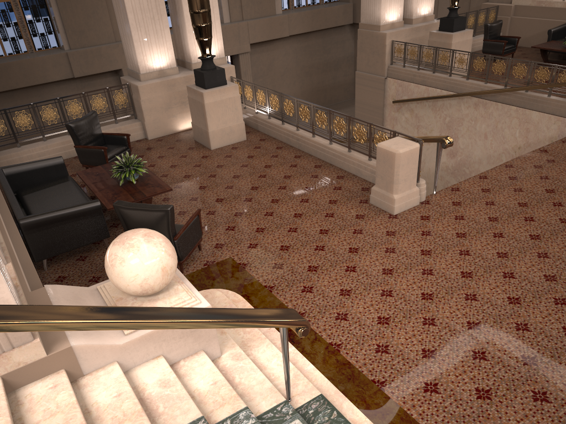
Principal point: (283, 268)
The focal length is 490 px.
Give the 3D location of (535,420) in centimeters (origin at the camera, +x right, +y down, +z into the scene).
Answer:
(179, 109, 346)

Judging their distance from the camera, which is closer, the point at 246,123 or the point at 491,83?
the point at 246,123

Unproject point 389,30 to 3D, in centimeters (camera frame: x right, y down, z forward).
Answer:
(247, -552, 1130)

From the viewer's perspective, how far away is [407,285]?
15.9ft

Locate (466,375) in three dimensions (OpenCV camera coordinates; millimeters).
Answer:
(1452, 849, 3847)

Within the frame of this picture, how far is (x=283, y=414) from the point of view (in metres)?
3.29

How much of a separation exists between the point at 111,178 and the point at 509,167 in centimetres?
555

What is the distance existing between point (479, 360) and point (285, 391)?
63.8 inches

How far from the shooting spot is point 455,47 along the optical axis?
1058cm

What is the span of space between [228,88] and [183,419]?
6.43 m

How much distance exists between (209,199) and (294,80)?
1353 cm

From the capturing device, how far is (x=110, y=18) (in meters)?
14.1

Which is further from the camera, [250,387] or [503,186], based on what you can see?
[503,186]

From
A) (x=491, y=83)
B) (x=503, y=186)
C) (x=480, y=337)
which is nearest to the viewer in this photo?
(x=480, y=337)

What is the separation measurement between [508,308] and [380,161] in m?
2.40

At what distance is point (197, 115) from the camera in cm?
837

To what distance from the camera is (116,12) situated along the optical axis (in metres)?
8.60

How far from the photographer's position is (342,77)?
65.3ft

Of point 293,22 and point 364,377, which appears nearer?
point 364,377

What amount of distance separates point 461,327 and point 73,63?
534 inches

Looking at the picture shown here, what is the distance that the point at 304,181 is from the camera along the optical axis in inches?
278

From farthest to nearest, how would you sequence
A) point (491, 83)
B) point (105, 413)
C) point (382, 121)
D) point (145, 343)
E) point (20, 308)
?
1. point (382, 121)
2. point (491, 83)
3. point (145, 343)
4. point (105, 413)
5. point (20, 308)

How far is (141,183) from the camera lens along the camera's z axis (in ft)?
20.7
